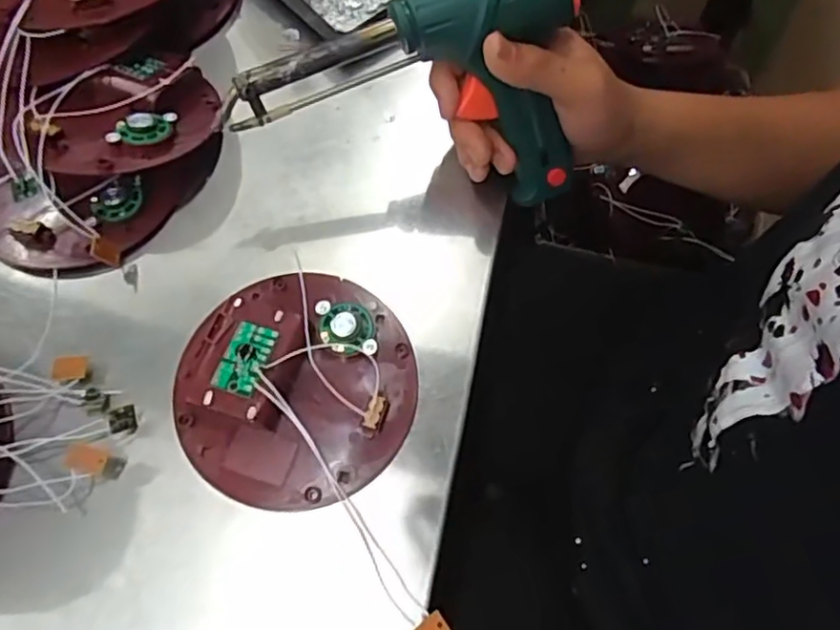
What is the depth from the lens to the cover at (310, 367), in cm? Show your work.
Edges: (172, 391), (418, 391)
True size parallel to the image plane ≈ 12.7 cm
Apparent size = 418 - 172 = 246 px
Focal length ≈ 650 px
Distance = focal length × true size / apparent size = 650 × 12.7 / 246 = 33.6 cm
